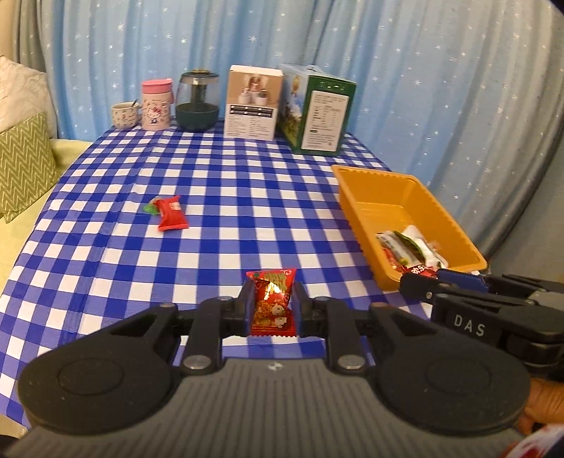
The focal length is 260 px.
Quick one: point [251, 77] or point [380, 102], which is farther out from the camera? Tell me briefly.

Measured from the camera, the farther of point [380, 102] and point [251, 77] is point [380, 102].

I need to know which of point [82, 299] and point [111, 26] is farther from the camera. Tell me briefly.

For point [82, 299] versus point [111, 26], the deeper object is point [111, 26].

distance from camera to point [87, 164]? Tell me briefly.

The camera is separated from point [87, 164] by 46.2 cm.

